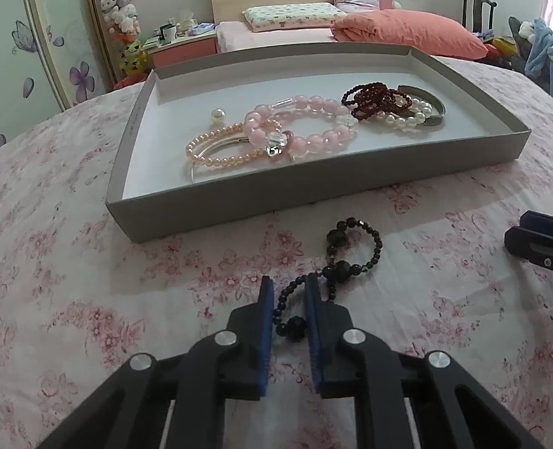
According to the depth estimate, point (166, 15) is 58.8 inches from the camera.
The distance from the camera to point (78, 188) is 7.4 inches.
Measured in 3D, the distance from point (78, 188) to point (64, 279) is 3.4 inches.
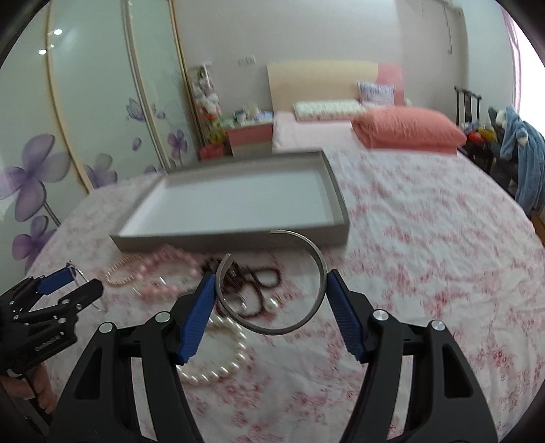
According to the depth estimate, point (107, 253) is 10.6 inches from the camera.
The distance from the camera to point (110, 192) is 18.6 inches.
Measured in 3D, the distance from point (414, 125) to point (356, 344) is 50.4 inches.
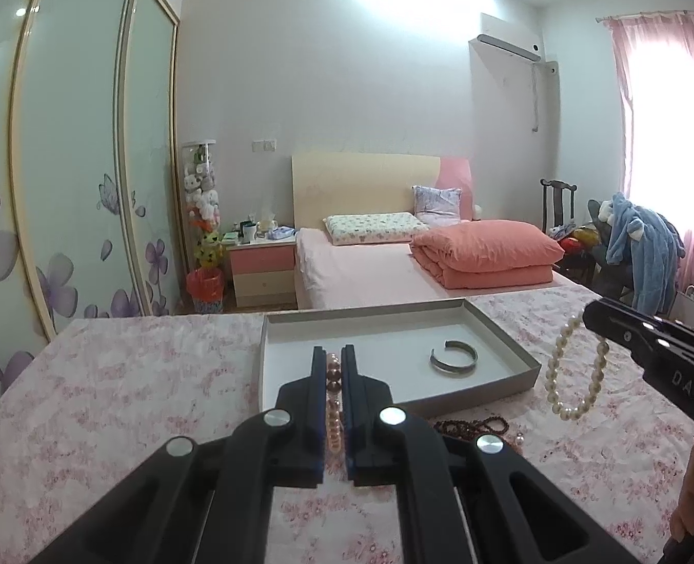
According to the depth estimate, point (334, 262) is 66.3 inches from the camera.
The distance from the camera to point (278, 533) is 7.1 inches.
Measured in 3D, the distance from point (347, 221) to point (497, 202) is 60.7 inches.
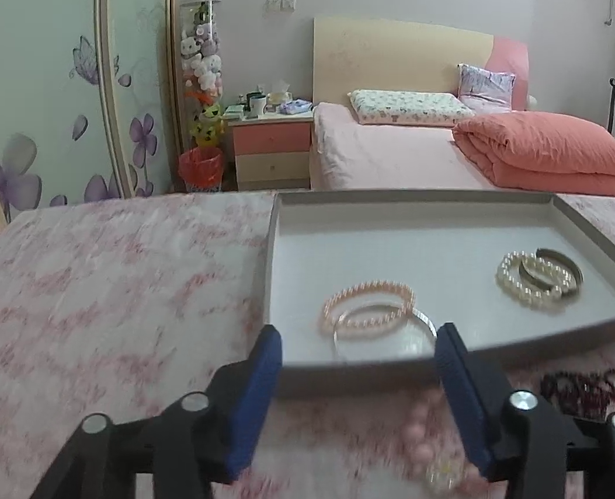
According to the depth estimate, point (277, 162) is 78.0 inches from the camera.
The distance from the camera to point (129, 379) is 8.2 inches.
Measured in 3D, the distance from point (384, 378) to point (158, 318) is 6.7 inches.
